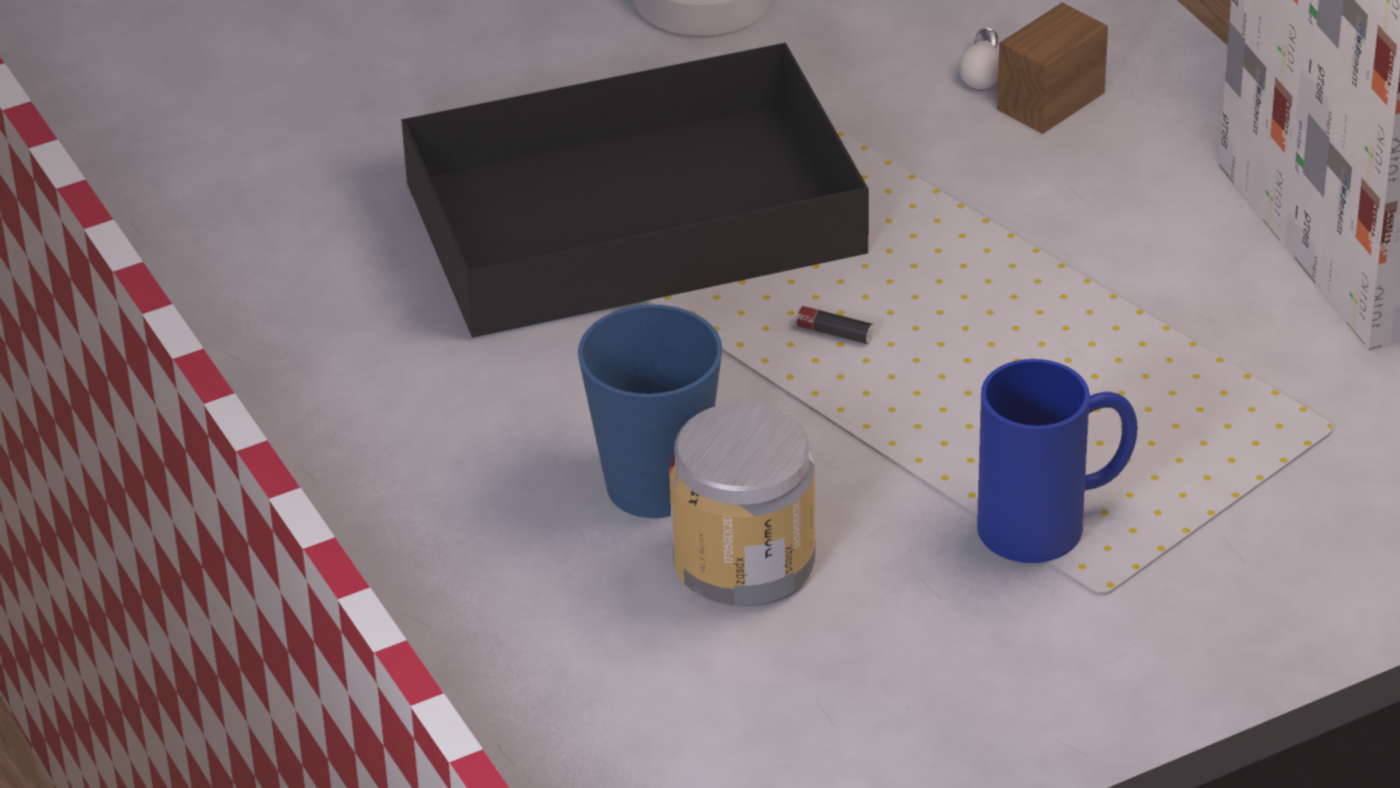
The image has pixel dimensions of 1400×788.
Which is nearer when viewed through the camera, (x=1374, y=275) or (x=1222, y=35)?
(x=1374, y=275)

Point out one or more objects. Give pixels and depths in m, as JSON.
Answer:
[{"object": "bulb", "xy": [981, 60], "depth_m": 2.825}, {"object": "cup", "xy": [646, 396], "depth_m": 2.426}]

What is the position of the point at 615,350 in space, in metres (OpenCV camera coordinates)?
(-0.053, -0.027, 2.500)

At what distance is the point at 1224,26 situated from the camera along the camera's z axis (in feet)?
13.202

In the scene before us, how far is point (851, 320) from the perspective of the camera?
262.5 centimetres

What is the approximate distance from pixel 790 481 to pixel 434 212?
412 mm

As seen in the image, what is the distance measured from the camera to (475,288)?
261.8cm

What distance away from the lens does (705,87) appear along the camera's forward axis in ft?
9.178

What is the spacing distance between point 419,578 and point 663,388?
7.81 inches

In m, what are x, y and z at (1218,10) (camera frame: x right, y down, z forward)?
(0.526, -0.389, 4.045)

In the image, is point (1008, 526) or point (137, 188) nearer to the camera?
point (1008, 526)

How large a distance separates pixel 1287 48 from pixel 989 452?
1.265 ft

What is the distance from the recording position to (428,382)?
8.576 ft

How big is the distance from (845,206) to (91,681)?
2.317 ft

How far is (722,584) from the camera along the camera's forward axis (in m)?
2.428

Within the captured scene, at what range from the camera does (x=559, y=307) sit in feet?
8.693

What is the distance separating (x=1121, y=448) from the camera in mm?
2470

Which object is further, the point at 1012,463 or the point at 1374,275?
the point at 1374,275
